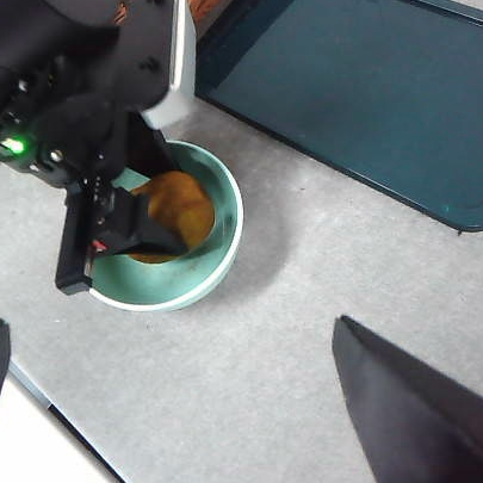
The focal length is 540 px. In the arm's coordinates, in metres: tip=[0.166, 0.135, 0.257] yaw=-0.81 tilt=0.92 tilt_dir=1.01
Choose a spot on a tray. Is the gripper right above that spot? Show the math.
Tray: at (353, 78)
Going straight down, the gripper lands at: (290, 442)
Gap right in the image ≈ 0.072 m
Gap up in the image ≈ 0.250 m
Image right, in the arm's axes = (cos(yaw), sin(yaw)) = (cos(-0.81), sin(-0.81)) = (0.689, -0.724)
Image up, in the arm's axes = (-sin(yaw), cos(yaw)) = (0.724, 0.689)
Move = gap right · image right + gap up · image up = 0.072 · (0.689, -0.724) + 0.250 · (0.724, 0.689) = (0.231, 0.120) m
Target = tip + move = (0.166, 0.135) + (0.231, 0.120) = (0.397, 0.255) m
Length of the move = √(0.231² + 0.120²) = 0.260 m
Lined up (within 0.02 m)? 0.260 ≥ 0.02, so no
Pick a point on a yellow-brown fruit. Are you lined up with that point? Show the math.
Yellow-brown fruit: at (173, 211)
Going straight down, the gripper lands at: (290, 442)
Gap right in the image ≈ -0.051 m
Gap up in the image ≈ 0.125 m
Image right, in the arm's axes = (cos(yaw), sin(yaw)) = (cos(-0.81), sin(-0.81)) = (0.689, -0.724)
Image up, in the arm's axes = (-sin(yaw), cos(yaw)) = (0.724, 0.689)
Move = gap right · image right + gap up · image up = -0.051 · (0.689, -0.724) + 0.125 · (0.724, 0.689) = (0.055, 0.123) m
Target = tip + move = (0.166, 0.135) + (0.055, 0.123) = (0.221, 0.258) m
Length of the move = √(0.055² + 0.123²) = 0.135 m
Lined up (within 0.02 m)? 0.135 ≥ 0.02, so no
